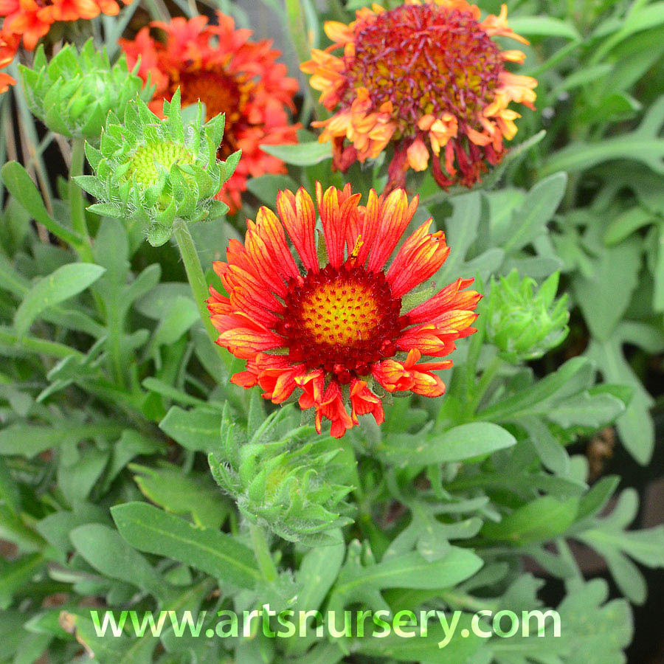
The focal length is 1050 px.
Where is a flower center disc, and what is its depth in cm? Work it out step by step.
Location: (426, 63)
Edge pixels: (355, 51), (499, 73)
Span in the image = sqrt((499 - 355)^2 + (73 - 51)^2) = 146 px
True span ≈ 3.6 cm
Distance from the camera = focal length * true span / span in the image = 1050 * 3.6 / 146 = 25.9 cm
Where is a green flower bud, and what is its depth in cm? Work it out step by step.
Location: (158, 168)
Edge pixels: (76, 180), (238, 156)
Span in the image = sqrt((238 - 76)^2 + (180 - 156)^2) = 164 px
True span ≈ 3.2 cm
Distance from the camera = focal length * true span / span in the image = 1050 * 3.2 / 164 = 20.5 cm
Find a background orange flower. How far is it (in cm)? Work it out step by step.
Location: (223, 88)
Edge pixels: (162, 23), (285, 170)
Span in the image = sqrt((285 - 162)^2 + (170 - 23)^2) = 192 px
True span ≈ 5.9 cm
Distance from the camera = focal length * true span / span in the image = 1050 * 5.9 / 192 = 32.3 cm
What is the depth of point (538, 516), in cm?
28.5
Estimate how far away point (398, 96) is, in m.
0.256
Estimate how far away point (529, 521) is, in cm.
28.7
